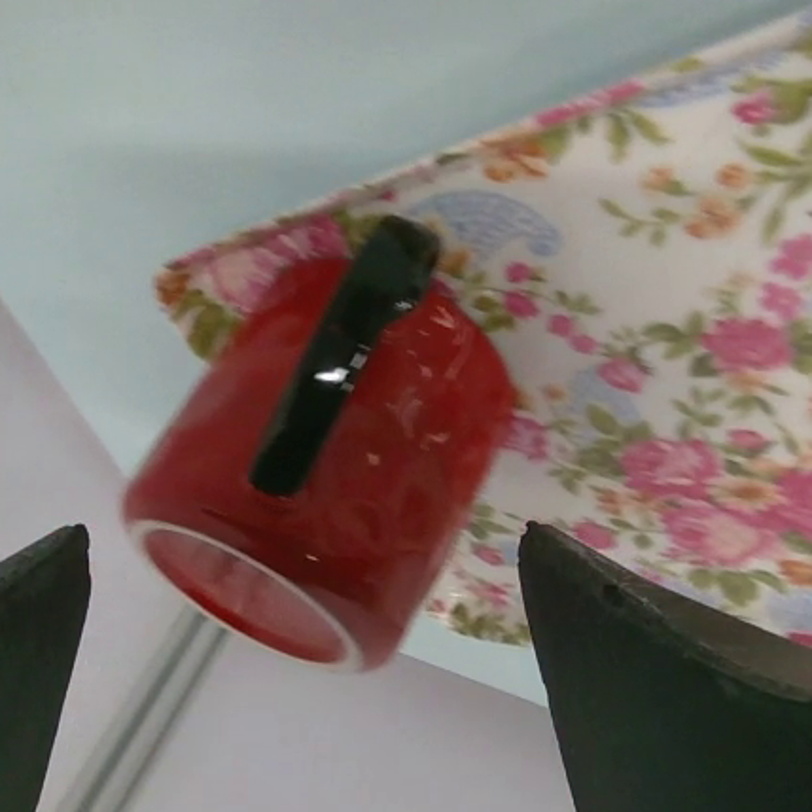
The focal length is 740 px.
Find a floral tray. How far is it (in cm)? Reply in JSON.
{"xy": [680, 250], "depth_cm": 15.5}
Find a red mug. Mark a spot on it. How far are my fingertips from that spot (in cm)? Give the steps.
Where the fingertips would meet: at (305, 534), depth ≈ 14.9 cm
Red mug: at (301, 498), depth ≈ 16.3 cm
Forward = object depth - fingertip depth = 16.3 - 14.9 = 1.4 cm
Right of the fingertips ≈ -0.1 cm
Down from the fingertips ≈ -0.6 cm
Straight-line distance = sqrt(forward^2 + right^2 + down^2) = sqrt(1.4^2 + (-0.1)^2 + (-0.6)^2) = 1.5 cm
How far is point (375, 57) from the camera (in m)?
0.155
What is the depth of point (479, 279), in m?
0.187
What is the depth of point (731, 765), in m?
0.070
